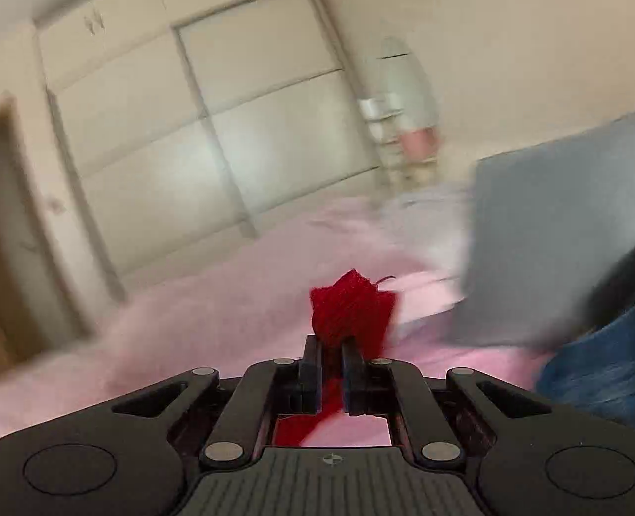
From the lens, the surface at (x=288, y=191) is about 210.9 centimetres away.
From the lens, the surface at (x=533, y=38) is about 72.5 centimetres away.
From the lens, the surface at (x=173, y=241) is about 207.1 centimetres away.
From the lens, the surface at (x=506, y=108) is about 98.3 centimetres away.
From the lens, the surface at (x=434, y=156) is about 147.3 centimetres away.
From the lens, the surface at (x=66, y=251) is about 195.5 centimetres away.
